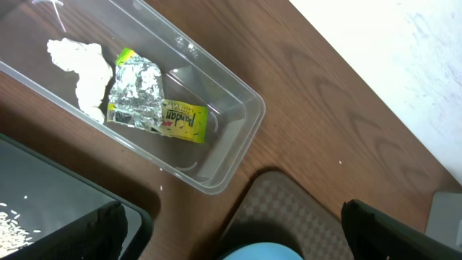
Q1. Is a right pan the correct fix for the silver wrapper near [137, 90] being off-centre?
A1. No

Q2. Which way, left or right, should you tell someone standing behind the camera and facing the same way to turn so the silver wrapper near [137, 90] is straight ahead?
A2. Left

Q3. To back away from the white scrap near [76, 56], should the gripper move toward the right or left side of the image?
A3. Right

